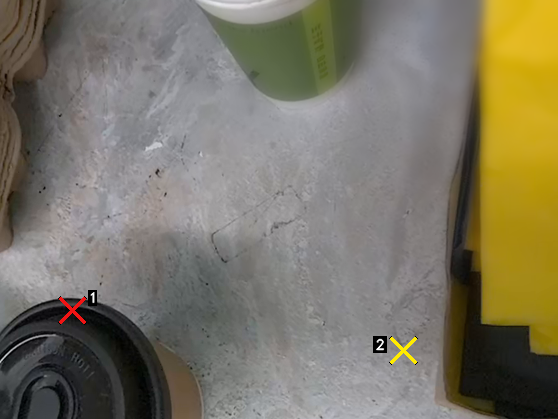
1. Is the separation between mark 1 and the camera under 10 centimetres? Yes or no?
No.
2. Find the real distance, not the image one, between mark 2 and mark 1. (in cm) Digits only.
16.1
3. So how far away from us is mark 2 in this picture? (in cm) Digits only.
28.3
